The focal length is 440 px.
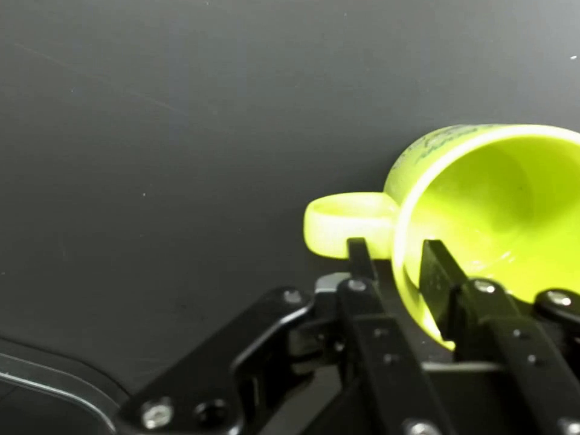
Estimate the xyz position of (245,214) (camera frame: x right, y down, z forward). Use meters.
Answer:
(-0.025, -0.002, 0.253)

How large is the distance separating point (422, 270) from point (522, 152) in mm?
92

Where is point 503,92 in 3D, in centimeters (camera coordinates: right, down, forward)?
(10.8, -6.3, 21.8)

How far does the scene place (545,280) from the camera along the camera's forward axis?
195mm

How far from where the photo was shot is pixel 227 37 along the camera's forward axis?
23.2 cm

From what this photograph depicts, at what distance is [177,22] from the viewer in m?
0.234

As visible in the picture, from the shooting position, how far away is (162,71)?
24.1 centimetres

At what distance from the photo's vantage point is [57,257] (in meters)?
0.277

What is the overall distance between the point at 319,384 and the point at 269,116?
163 millimetres

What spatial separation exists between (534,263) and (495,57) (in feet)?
0.339

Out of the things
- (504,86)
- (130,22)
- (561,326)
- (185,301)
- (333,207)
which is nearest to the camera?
(561,326)

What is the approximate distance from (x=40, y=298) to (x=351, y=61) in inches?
9.28

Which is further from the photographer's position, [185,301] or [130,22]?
[185,301]

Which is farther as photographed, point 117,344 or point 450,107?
point 117,344

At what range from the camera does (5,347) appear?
298 millimetres

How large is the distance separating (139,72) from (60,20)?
0.159 ft

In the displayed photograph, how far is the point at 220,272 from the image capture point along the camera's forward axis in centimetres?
26.4

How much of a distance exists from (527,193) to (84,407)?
29.5 cm

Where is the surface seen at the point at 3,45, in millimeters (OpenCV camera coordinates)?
(-154, -93, 250)

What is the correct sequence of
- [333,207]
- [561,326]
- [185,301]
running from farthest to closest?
[185,301] → [333,207] → [561,326]

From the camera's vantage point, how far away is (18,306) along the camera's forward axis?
0.949ft

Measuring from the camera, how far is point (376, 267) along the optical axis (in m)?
0.252

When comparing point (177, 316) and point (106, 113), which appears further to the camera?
point (177, 316)
